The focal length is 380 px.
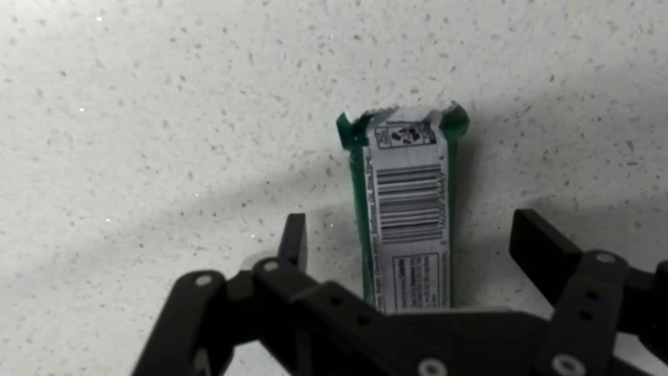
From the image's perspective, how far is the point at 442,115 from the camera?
15.5 centimetres

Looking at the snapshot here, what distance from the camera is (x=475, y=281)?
19.1cm

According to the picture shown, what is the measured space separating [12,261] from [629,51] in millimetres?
296

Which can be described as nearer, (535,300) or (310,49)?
(310,49)

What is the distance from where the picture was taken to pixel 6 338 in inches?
7.95

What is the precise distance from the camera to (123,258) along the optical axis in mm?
187

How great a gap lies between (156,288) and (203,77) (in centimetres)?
10.8

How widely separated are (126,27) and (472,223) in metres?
0.17

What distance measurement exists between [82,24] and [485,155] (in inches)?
6.96

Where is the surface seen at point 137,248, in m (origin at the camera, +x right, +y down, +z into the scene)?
(-0.097, 0.031, 0.185)

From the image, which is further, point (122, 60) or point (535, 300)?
point (535, 300)

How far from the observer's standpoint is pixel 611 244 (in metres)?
0.18

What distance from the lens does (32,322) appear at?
19.9 centimetres

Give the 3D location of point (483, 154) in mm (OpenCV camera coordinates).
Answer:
(65, -13, 170)

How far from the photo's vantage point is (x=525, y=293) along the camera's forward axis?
19.3cm

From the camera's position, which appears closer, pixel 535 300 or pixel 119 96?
pixel 119 96

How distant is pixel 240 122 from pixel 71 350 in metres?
0.16

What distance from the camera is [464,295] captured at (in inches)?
7.62

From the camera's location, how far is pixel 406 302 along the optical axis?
0.16 metres

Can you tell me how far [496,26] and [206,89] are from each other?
0.398 feet

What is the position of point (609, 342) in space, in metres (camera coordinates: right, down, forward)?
(0.053, 0.031, 0.074)
